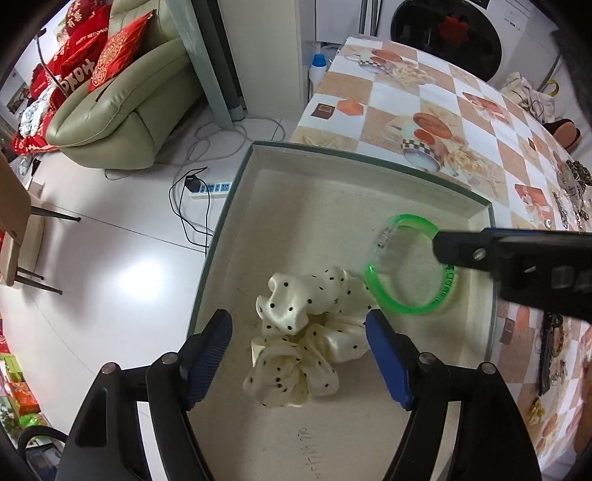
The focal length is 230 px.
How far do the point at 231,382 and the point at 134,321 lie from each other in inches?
33.87

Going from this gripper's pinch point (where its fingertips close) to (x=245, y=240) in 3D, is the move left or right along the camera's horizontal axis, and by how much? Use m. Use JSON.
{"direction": "left", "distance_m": 0.042}

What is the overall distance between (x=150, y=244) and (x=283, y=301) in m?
0.905

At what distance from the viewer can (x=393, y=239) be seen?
17.0cm

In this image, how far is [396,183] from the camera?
16.9 cm

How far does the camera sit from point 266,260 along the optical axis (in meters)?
0.170

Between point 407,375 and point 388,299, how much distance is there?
8.6cm

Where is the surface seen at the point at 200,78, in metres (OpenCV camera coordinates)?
(-0.375, -0.662, 0.622)

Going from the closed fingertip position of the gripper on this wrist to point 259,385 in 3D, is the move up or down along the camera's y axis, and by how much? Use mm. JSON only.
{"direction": "down", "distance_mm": 30}

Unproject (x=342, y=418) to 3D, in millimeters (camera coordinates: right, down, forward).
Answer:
(32, 122, 134)

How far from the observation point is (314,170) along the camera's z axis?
0.180 m

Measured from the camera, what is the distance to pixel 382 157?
0.197 m

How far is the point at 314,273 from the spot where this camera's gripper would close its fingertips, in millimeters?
42

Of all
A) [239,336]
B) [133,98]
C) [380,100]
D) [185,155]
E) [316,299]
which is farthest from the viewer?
[185,155]

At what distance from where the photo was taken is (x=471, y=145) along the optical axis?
0.202 metres

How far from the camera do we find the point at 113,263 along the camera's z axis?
2.569 ft

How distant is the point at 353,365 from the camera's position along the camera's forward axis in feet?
0.472

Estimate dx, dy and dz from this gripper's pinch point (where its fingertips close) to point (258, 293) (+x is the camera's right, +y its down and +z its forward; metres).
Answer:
(-0.029, -0.005, 0.033)

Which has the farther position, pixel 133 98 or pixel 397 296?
pixel 133 98

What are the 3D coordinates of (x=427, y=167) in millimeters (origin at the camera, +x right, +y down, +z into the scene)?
(131, -87, 194)

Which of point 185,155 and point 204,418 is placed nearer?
point 204,418

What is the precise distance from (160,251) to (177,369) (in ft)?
2.901

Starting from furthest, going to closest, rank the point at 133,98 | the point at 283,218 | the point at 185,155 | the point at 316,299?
the point at 185,155
the point at 133,98
the point at 283,218
the point at 316,299

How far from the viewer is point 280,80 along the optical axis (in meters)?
0.711

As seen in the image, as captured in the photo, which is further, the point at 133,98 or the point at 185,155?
the point at 185,155

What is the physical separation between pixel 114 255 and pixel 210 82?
0.843 meters
